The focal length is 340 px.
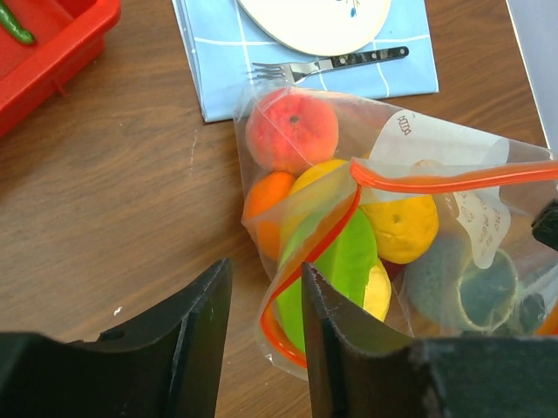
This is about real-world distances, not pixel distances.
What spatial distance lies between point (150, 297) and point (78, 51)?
20.7 centimetres

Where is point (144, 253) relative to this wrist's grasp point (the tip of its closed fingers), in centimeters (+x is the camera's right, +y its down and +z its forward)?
(-12.1, 1.4, 16.3)

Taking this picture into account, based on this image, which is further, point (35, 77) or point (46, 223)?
point (46, 223)

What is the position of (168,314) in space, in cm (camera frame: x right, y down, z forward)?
(-2.9, 2.6, 8.6)

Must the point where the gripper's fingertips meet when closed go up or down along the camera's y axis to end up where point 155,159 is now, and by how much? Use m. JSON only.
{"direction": "up", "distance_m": 0.073}

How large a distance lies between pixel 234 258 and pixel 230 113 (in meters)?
0.144

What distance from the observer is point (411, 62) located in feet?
1.394

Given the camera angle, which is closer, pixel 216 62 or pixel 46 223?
pixel 46 223

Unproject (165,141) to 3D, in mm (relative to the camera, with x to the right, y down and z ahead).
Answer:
(-113, -66, 319)

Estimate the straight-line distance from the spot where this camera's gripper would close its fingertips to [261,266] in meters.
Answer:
0.207

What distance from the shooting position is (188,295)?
0.100m

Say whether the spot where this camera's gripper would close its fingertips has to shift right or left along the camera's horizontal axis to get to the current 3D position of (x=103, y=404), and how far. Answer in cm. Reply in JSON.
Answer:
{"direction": "left", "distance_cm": 1.7}

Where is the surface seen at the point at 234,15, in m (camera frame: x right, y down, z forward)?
(-0.051, -0.200, 0.343)

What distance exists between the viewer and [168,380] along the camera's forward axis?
6.4cm

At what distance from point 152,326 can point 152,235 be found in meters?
0.254

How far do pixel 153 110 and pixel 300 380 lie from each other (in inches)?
12.45

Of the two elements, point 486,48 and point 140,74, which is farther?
point 486,48

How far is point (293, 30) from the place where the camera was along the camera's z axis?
359mm

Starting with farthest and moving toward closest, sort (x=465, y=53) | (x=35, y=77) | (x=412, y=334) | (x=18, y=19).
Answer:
(x=465, y=53)
(x=412, y=334)
(x=18, y=19)
(x=35, y=77)

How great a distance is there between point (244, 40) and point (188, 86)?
0.253 feet

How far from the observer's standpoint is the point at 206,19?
33.1 cm

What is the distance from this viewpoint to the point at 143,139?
312 mm

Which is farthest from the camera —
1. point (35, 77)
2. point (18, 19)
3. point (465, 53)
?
point (465, 53)

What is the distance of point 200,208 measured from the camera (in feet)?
1.085

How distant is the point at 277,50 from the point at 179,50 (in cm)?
10.2

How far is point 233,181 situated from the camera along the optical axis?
13.49 inches

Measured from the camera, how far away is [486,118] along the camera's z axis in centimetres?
48.2
